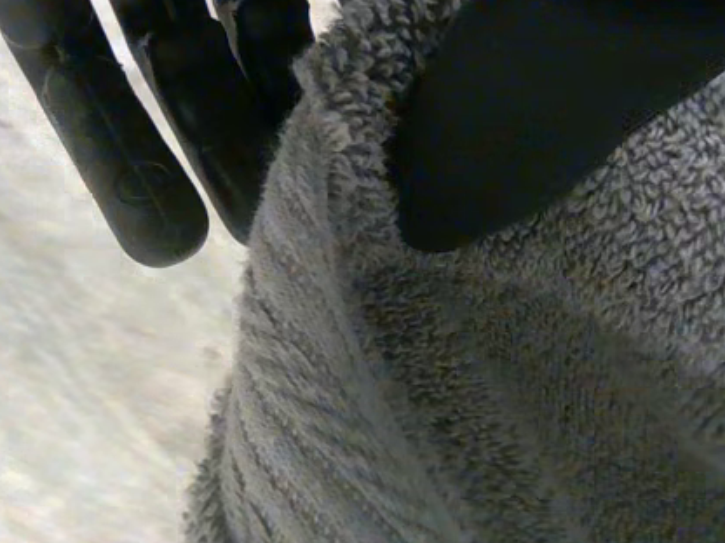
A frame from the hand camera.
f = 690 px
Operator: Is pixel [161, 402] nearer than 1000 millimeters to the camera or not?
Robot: yep
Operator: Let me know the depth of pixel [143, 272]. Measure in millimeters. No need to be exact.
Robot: 623 millimeters
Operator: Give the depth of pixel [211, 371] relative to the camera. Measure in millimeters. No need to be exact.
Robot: 646 millimeters
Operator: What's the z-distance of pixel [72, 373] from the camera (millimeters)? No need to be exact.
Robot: 583 millimeters
